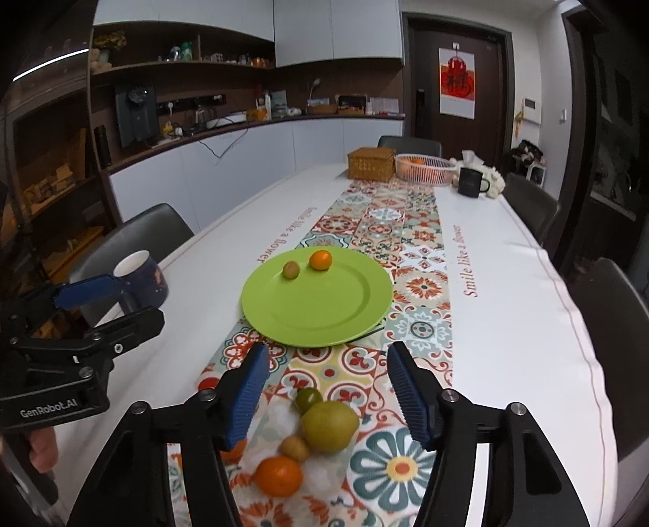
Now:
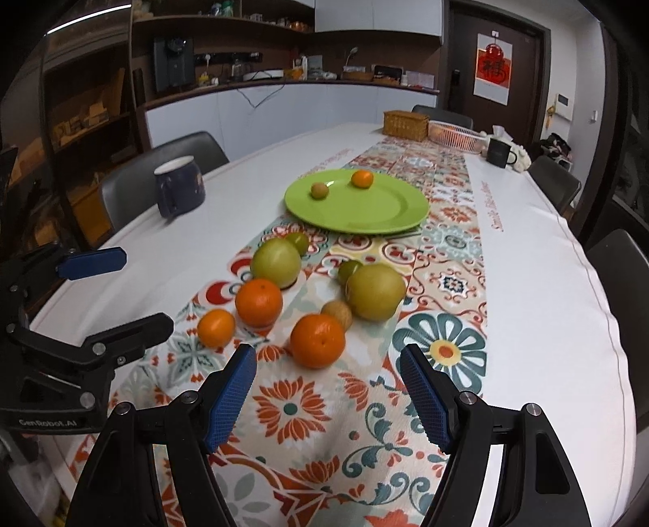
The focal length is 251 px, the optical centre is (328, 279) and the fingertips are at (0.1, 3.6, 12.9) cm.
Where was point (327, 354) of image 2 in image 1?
[287, 491]
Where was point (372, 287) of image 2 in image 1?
[326, 422]
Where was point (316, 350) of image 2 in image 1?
[278, 489]
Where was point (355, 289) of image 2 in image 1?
[310, 426]
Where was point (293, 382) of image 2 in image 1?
[265, 504]
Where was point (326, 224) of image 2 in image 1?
[283, 339]
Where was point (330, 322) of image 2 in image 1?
[287, 465]
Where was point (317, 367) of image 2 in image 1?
[282, 496]
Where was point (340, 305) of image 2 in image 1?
[297, 442]
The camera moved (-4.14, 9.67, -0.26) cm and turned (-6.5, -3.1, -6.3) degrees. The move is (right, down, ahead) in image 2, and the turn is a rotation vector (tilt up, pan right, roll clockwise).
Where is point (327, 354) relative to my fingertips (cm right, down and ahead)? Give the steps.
Match in image 1: (287, 491)
Lens distortion: too large to triangulate
Estimated depth ≈ 16.8 cm
Right of the camera ≈ 0.0 cm
Down from the camera ≈ 5.2 cm
Offset = (right, down, depth) - fingertips = (0.0, 5.2, 16.8) - (0.1, 3.6, 12.9) = (-0.1, 1.6, 3.9) cm
Between the fingers? no
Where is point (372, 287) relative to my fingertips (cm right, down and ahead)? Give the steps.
Match in image 1: (326, 422)
Lens distortion: too large to triangulate
Estimated depth ≈ 19.3 cm
Right of the camera = (x - centre x) · depth / focal length = (372 - 328) · 19.3 / 251 = 3.4 cm
Down from the camera = (y - centre y) · depth / focal length = (287 - 279) · 19.3 / 251 = 0.6 cm
Offset = (right, down, depth) - fingertips = (3.4, 0.6, 19.3) - (0.1, 3.6, 12.9) = (3.3, -3.0, 6.4) cm
Between the fingers? no
